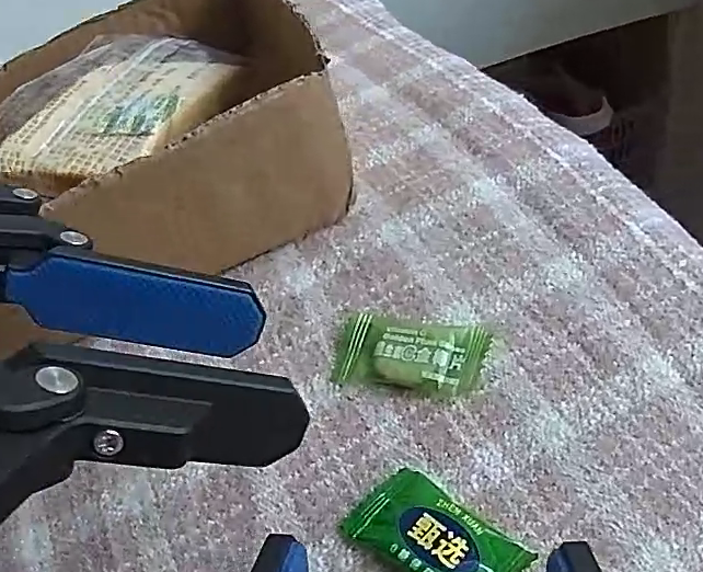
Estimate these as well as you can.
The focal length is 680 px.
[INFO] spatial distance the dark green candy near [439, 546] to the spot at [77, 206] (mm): 146
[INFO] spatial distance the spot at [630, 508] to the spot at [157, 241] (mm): 169
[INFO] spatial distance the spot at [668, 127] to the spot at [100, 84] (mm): 668
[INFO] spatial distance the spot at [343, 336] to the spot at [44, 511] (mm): 114
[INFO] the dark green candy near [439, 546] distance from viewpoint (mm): 156
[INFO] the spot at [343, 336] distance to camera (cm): 22
